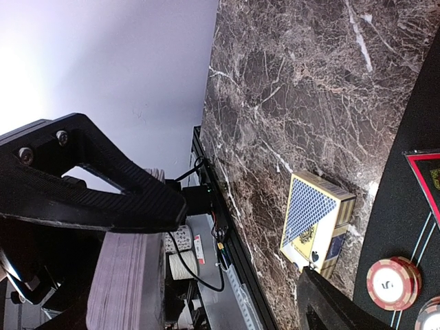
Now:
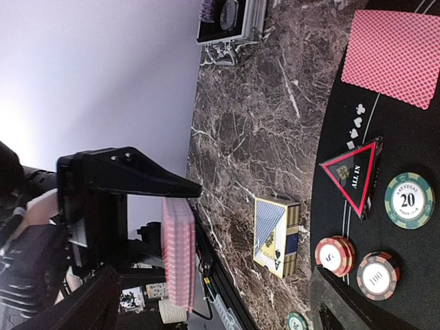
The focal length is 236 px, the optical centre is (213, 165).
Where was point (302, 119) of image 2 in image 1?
[377, 74]
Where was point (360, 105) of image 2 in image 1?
out of view
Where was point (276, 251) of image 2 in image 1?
[314, 252]
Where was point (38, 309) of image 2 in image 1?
on the gripper
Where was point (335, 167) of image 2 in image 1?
[429, 166]
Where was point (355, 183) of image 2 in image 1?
out of view
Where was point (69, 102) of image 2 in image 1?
[62, 44]
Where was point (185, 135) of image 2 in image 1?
[202, 76]
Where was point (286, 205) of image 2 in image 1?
[338, 199]
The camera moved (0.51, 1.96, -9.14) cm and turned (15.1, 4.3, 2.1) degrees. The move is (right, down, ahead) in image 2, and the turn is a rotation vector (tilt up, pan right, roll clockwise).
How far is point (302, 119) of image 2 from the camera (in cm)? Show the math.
Same point in image 1: (377, 74)
Lens distortion: too large to triangulate
Depth: about 24.2 cm
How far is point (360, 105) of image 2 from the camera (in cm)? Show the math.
Same point in image 1: out of view, so can't triangulate
Depth: about 17.0 cm
